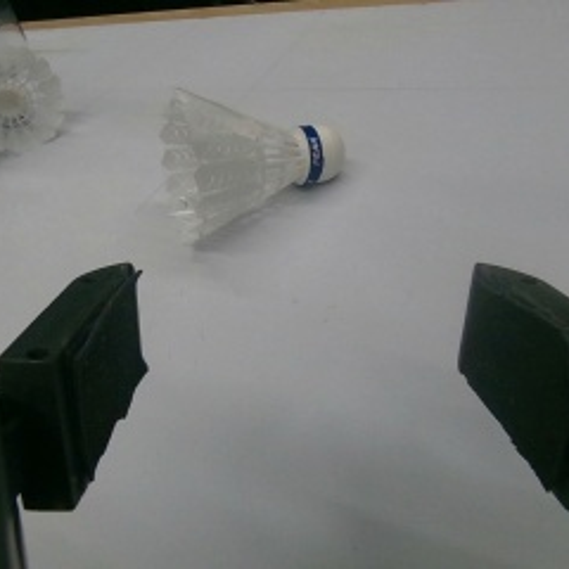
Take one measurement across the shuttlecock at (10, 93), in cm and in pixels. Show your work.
Actual span ≈ 6.1 cm
Endpoints: (10, 48), (10, 150)
Span in pixels = 150 - 48 = 102 px
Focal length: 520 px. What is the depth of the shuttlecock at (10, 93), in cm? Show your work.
Distance = focal length · actual span / span in pixels = 520 · 6.1 / 102 = 31.1 cm
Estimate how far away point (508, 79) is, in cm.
28.3
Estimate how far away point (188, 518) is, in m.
0.134
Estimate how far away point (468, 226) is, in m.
0.200
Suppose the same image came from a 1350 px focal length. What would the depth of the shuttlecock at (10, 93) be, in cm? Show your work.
Distance = focal length · actual span / span in pixels = 1350 · 6.1 / 102 = 80.7 cm
